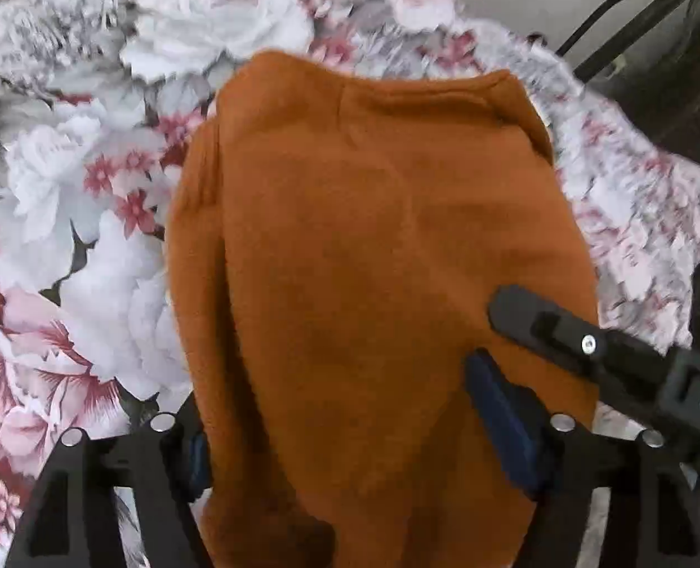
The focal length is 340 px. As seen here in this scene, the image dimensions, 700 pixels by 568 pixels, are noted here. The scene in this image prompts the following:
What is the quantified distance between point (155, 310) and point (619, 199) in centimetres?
43.2

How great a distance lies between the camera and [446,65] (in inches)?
9.44

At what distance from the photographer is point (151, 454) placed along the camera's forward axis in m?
0.064

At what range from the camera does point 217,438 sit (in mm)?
84

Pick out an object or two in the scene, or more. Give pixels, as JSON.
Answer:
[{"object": "floral tablecloth", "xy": [61, 235]}, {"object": "orange garment", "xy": [367, 291]}]

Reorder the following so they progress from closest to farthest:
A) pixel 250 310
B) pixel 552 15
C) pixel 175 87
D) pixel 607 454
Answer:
pixel 607 454, pixel 250 310, pixel 175 87, pixel 552 15

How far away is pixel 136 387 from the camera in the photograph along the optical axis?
4.56 inches

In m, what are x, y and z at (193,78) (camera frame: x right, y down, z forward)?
(-0.085, -0.109, 0.146)

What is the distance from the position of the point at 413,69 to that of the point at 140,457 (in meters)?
0.283

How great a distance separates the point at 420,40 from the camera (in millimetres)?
235

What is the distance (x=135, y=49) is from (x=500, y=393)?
0.770ft

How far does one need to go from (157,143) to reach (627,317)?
0.414 meters

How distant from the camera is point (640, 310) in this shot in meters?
0.279

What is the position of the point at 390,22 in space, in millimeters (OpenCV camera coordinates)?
(33, -222, 227)

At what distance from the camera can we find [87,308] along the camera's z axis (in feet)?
0.359

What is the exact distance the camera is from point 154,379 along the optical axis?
12.0 centimetres

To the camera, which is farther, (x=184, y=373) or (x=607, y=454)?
(x=184, y=373)

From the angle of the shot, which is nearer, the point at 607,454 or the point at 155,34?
the point at 607,454
